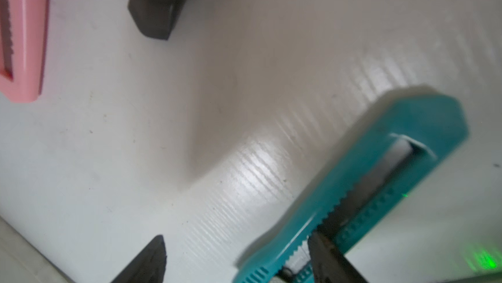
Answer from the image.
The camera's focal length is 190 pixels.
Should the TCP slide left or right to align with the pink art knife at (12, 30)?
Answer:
left
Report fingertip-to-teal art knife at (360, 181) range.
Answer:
about 6.5 centimetres
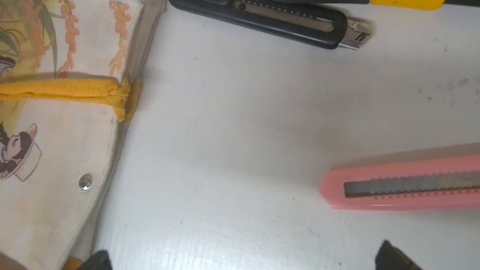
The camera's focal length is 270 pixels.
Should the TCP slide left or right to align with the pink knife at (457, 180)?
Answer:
right
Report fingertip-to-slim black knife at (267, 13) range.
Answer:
about 16.8 centimetres
